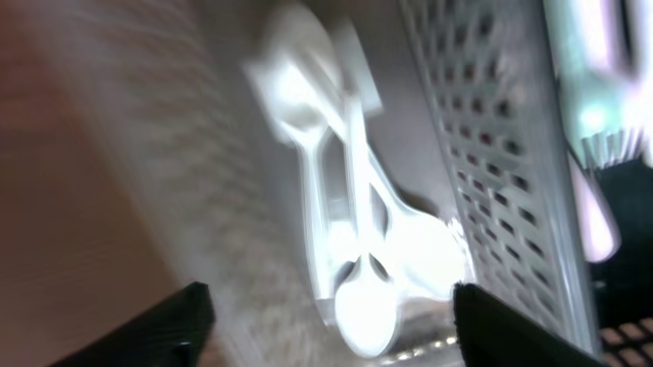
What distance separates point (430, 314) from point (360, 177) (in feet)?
0.349

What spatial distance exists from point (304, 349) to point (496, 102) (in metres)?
0.200

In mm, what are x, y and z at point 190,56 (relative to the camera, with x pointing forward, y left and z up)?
(177, 75, 68)

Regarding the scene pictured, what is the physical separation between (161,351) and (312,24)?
6.14 inches

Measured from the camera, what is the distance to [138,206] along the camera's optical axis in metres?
0.202

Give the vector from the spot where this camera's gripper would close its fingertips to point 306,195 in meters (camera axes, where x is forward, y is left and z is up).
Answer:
(0.102, 0.013, 0.027)

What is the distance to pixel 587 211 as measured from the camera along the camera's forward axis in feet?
0.627

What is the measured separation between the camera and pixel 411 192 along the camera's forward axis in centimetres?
19.5

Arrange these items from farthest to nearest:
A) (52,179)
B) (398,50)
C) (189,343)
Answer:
(52,179), (398,50), (189,343)

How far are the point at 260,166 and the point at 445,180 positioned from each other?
107mm

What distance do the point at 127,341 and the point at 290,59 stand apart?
0.149 m

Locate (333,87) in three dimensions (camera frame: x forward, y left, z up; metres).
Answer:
(0.178, -0.002, 0.052)

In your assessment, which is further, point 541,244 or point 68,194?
point 68,194

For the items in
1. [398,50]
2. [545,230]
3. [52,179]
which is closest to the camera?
[545,230]

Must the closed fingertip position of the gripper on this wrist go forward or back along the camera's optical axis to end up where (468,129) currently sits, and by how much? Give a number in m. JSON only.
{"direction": "forward", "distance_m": 0.051}

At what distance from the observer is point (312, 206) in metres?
0.198

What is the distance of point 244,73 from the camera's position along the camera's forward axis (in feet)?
0.585

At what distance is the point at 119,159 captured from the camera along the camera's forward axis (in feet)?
0.636

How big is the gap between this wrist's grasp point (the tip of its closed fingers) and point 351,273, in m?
0.120

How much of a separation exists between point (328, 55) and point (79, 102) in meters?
0.142

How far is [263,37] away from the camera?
17.2 cm

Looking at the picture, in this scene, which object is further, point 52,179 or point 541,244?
point 52,179

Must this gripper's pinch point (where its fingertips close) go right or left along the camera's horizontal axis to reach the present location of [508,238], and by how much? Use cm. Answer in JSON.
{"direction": "right", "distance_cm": 8.0}

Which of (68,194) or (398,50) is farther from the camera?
(68,194)

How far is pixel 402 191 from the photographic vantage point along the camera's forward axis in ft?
0.639

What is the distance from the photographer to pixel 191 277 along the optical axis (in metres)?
0.217

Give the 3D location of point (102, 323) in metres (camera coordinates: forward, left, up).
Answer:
(0.229, 0.158, -0.097)
